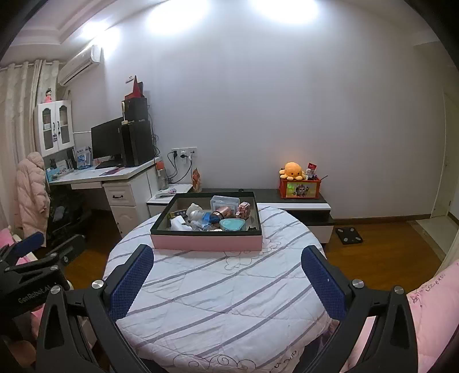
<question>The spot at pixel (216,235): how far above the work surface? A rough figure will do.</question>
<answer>4 cm</answer>
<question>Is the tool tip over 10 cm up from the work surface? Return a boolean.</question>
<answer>true</answer>
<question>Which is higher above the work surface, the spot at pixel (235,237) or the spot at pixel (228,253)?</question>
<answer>the spot at pixel (235,237)</answer>
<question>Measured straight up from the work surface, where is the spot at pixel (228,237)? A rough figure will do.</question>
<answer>4 cm</answer>
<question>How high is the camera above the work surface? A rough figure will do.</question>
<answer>29 cm</answer>
